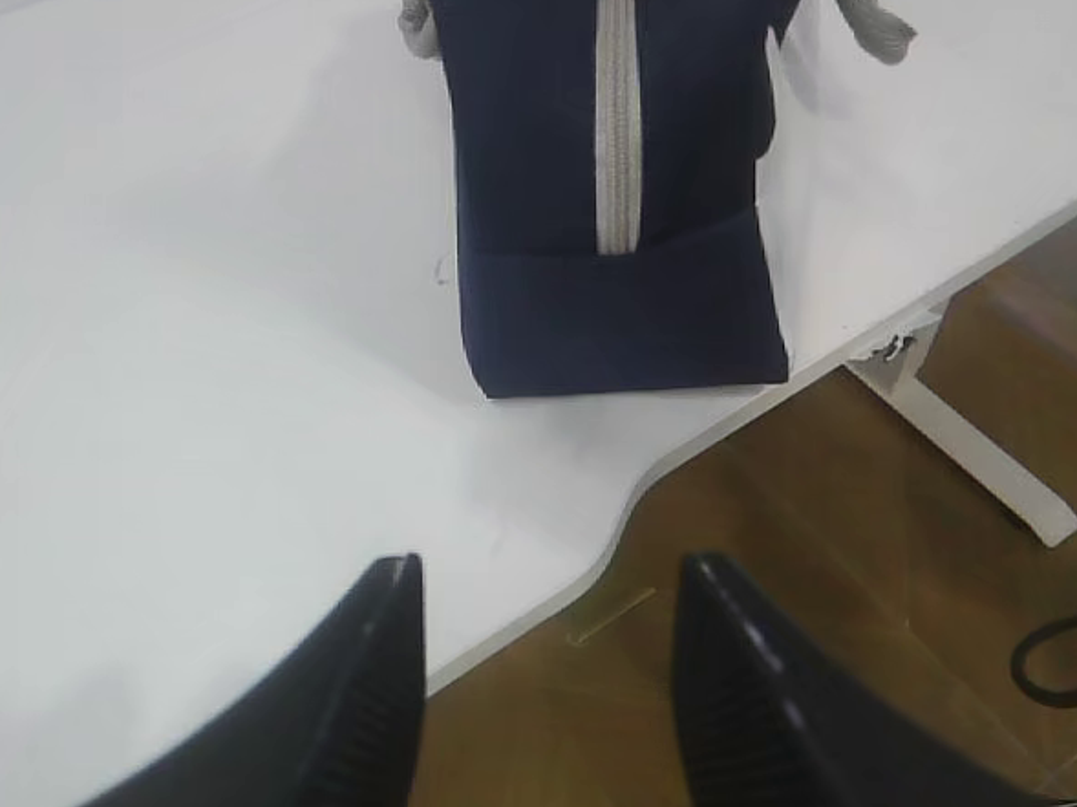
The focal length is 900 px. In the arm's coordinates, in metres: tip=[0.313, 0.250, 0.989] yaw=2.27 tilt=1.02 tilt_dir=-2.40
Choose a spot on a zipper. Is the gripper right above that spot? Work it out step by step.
Zipper: pixel (618, 77)
Spot straight below the gripper: below the image
Gap right in the image ≈ 0.019 m
Gap up in the image ≈ 0.195 m
Image right, in the arm's axes = (cos(yaw), sin(yaw)) = (cos(2.27), sin(2.27)) = (-0.644, 0.765)
Image up, in the arm's axes = (-sin(yaw), cos(yaw)) = (-0.765, -0.644)
Move = gap right × image right + gap up × image up = 0.019 × (-0.644, 0.765) + 0.195 × (-0.765, -0.644) = (-0.161, -0.111) m
New position = tip + move = (0.313, 0.250) + (-0.161, -0.111) = (0.152, 0.139) m
Distance to move = √((-0.161)² + (-0.111)²) = 0.196 m
Lined up (within 0.02 m)? 0.196 ≥ 0.02, so no
